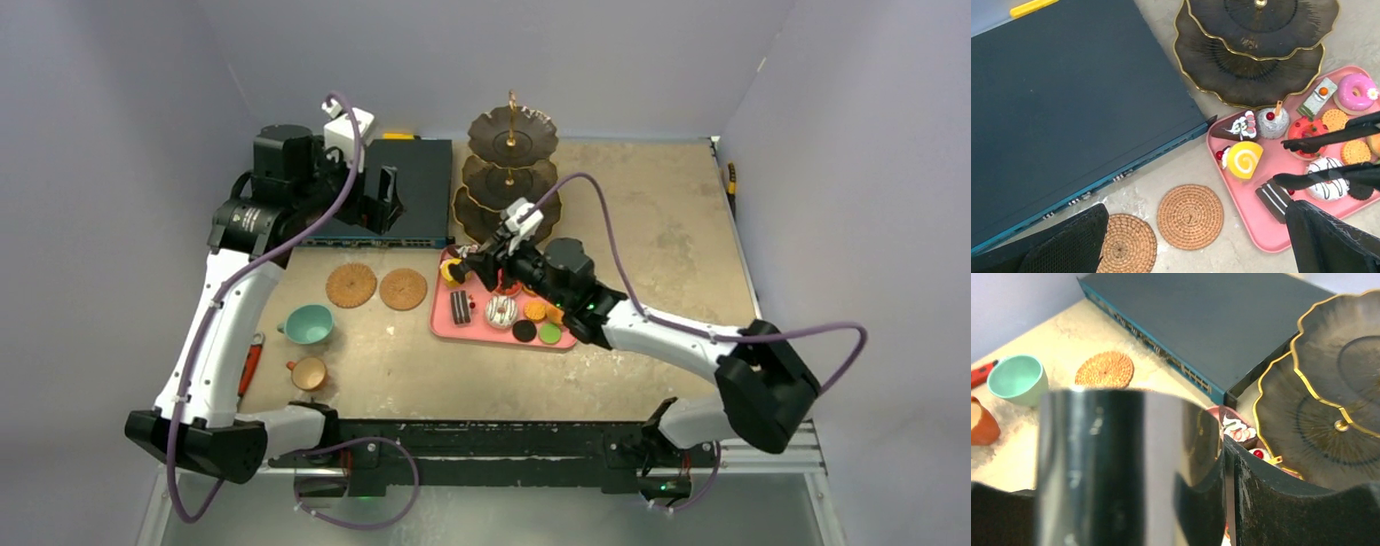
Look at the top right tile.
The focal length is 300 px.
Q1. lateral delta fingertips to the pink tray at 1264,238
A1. Right by 7.9 cm

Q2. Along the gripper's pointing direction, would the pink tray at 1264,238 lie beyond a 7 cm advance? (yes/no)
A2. Yes

